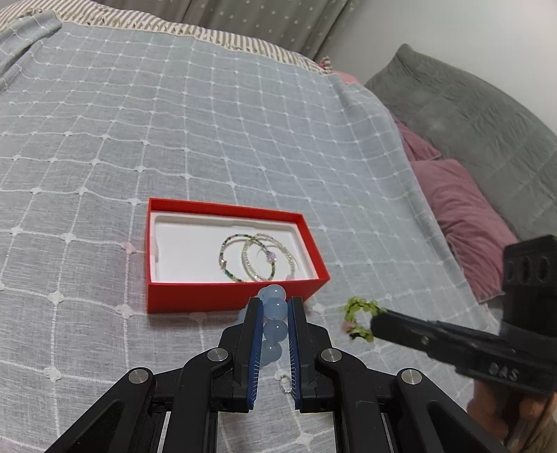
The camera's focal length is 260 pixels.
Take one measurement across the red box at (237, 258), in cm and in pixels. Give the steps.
Actual size ≈ 10.9 cm
Edges: (236, 206), (238, 309)
Size in pixels = sqrt((238 - 236)^2 + (309 - 206)^2) = 103 px
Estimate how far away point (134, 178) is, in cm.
30.4
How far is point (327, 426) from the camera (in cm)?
19.7
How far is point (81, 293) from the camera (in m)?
0.179
